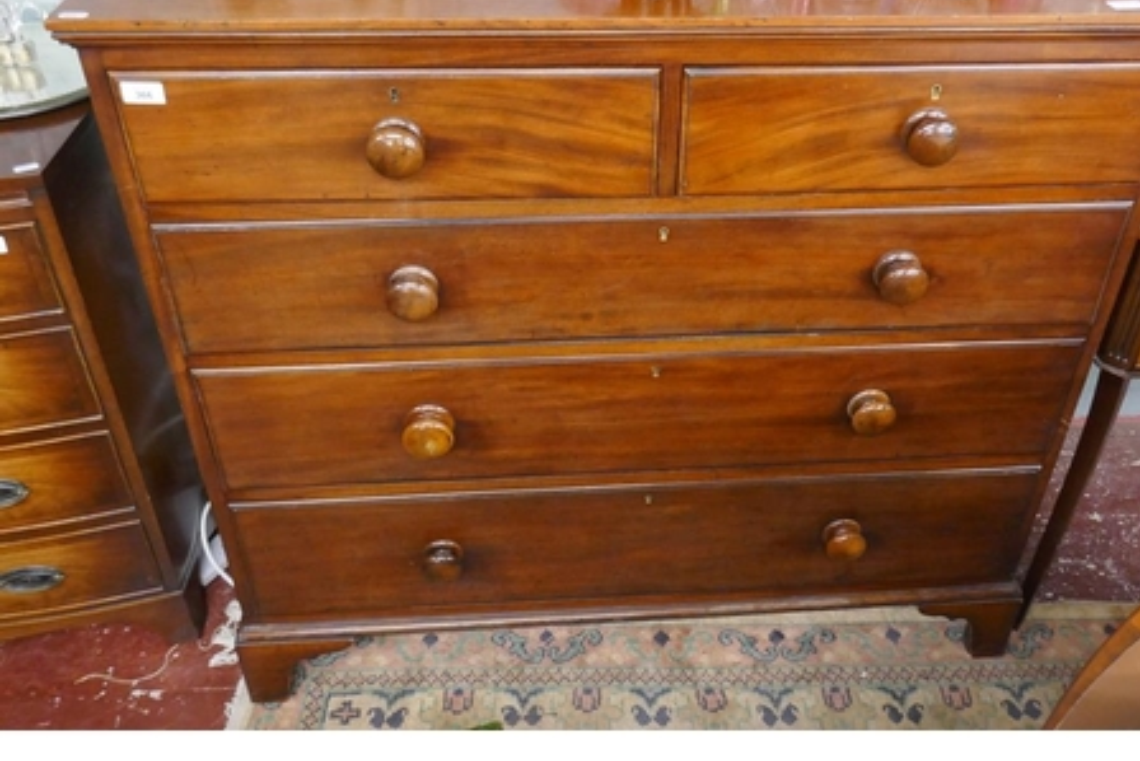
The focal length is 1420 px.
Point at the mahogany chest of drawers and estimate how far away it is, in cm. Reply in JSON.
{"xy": [617, 263], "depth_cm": 154.7}
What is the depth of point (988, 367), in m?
1.687
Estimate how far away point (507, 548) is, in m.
1.801
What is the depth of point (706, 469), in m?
1.746
